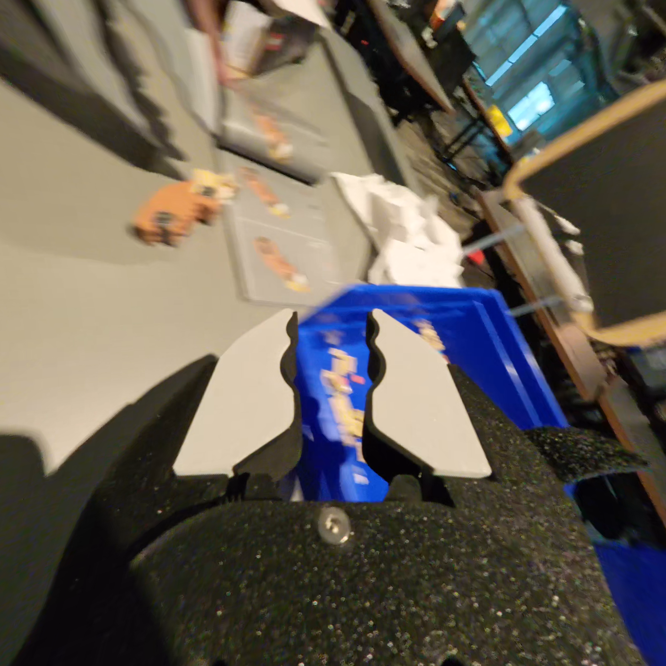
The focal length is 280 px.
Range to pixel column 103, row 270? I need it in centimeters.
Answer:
Looks like 18.8 centimeters.
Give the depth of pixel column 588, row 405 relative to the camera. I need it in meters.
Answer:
1.467 meters from the camera.
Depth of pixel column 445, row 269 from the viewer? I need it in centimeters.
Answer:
That's 44.6 centimeters.
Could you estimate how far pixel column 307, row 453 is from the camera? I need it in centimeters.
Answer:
Depth: 22.4 centimeters.
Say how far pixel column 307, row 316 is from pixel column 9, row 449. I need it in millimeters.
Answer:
They're about 163 millimeters apart.
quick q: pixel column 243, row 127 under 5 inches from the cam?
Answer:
No.
